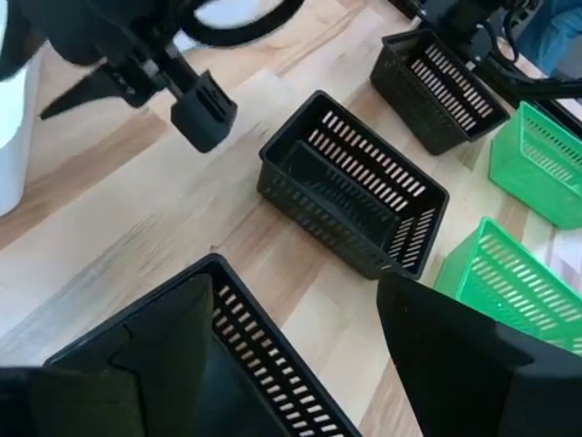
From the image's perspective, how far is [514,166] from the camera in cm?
49.9

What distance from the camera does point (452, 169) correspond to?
0.500 meters

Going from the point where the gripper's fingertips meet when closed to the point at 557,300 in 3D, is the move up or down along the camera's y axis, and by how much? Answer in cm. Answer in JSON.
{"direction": "down", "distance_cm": 6.0}

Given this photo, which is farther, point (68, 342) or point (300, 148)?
point (300, 148)

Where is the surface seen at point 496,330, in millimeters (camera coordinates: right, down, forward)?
(36, 20, 72)

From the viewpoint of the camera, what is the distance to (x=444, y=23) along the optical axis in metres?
0.629

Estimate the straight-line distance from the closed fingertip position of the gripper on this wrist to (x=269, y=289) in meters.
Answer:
0.204

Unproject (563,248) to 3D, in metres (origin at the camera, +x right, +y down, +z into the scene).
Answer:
(0.345, 0.038, 0.526)

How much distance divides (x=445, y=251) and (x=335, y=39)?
30.4 cm

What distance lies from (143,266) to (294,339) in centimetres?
12.5

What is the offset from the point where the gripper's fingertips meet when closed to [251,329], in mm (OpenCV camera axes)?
(-27, 51, 142)

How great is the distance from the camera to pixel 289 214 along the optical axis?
344 mm

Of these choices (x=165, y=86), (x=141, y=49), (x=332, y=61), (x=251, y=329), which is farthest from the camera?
(x=332, y=61)

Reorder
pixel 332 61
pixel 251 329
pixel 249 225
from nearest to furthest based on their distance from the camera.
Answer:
pixel 251 329 < pixel 249 225 < pixel 332 61

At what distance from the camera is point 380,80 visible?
1.630ft

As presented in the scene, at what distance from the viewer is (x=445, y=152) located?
1.574ft

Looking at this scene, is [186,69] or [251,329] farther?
[251,329]

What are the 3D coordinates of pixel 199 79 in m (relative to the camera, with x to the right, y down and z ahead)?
(-0.053, -0.080, 0.224)

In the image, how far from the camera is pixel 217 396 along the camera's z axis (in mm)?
255

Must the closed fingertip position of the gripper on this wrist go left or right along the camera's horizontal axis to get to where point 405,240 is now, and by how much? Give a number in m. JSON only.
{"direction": "right", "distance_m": 0.103}

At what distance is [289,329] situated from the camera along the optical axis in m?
0.302

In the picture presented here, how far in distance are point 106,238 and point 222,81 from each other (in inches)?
8.12

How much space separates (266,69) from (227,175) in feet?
0.513

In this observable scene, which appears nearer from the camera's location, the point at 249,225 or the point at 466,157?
the point at 249,225

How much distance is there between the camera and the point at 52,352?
22.3cm

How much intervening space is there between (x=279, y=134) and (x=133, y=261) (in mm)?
150

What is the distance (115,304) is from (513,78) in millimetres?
675
